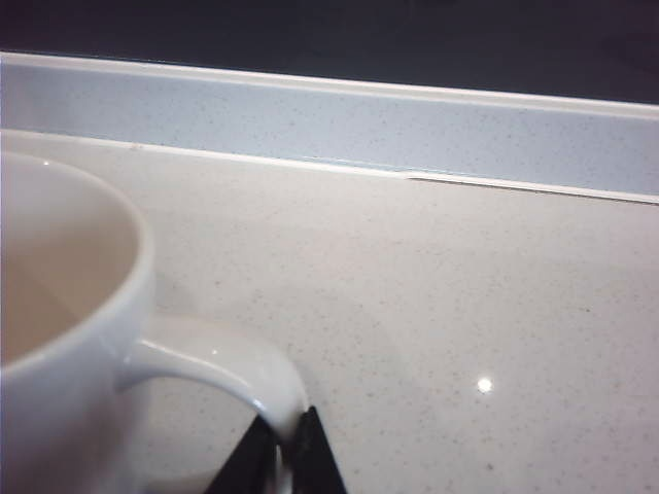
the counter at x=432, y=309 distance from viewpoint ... 209 mm
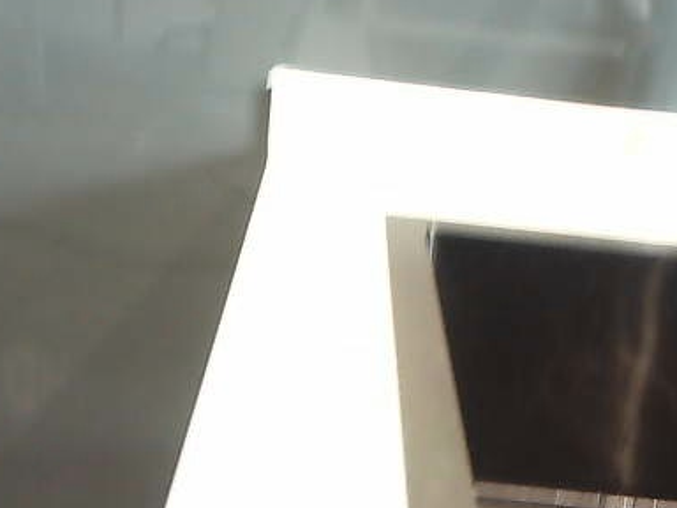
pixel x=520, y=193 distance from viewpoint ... 581 mm
